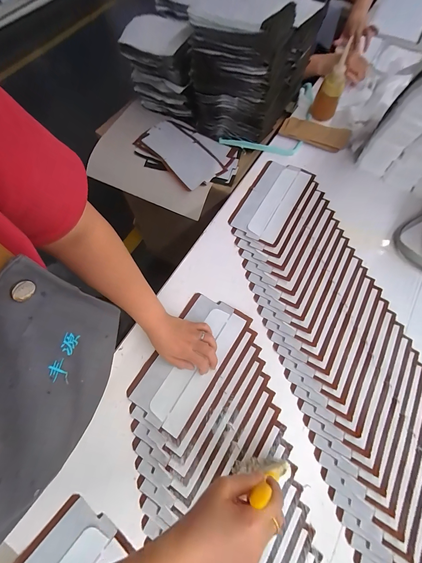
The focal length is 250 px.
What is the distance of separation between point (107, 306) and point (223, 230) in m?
0.40

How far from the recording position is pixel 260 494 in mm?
263

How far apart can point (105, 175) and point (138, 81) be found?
0.930ft

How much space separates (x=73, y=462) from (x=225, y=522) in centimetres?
29.2

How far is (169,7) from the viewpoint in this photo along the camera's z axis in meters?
0.65

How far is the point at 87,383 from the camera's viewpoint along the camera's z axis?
231 mm

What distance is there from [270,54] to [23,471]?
708 millimetres

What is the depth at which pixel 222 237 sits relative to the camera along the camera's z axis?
57.2 centimetres

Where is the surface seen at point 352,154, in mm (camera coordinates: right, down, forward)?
(357, -321, 638)

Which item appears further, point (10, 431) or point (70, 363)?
point (70, 363)

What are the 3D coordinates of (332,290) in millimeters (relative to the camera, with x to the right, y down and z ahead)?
(243, 17, 507)

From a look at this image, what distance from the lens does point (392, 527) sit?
365 mm

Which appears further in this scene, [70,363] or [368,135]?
[368,135]

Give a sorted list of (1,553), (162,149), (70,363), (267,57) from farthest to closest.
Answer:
(162,149), (267,57), (1,553), (70,363)

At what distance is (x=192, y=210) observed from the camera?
2.237 ft

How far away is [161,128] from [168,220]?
34.1cm

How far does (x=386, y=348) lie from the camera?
463mm

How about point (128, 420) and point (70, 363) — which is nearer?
point (70, 363)

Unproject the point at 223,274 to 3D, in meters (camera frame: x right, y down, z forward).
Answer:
(0.028, -0.016, 0.542)

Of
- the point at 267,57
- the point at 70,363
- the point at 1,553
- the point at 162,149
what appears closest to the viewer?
the point at 70,363

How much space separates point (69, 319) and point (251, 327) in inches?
13.81

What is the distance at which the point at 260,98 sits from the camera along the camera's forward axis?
0.57m

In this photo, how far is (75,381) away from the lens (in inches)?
8.54
